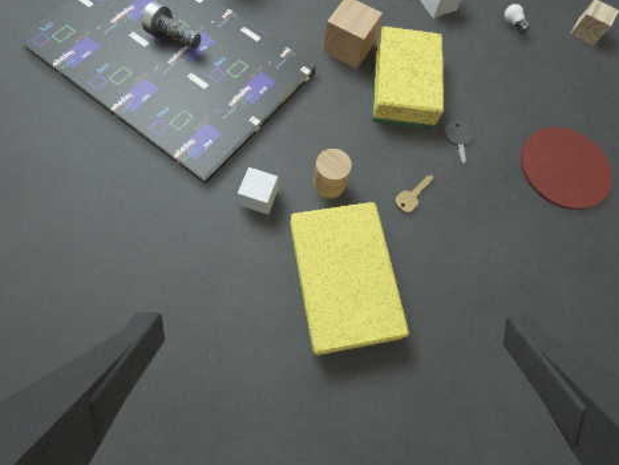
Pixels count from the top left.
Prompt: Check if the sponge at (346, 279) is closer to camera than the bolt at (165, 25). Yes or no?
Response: yes

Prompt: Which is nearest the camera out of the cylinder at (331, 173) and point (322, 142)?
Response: I'd say the cylinder at (331, 173).

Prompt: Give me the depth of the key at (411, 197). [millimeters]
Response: Close to 380 mm.

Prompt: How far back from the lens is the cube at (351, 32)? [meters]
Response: That's 0.394 m.

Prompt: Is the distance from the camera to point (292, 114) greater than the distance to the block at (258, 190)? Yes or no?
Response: yes

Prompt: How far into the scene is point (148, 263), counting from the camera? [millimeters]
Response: I'd say 349 mm.

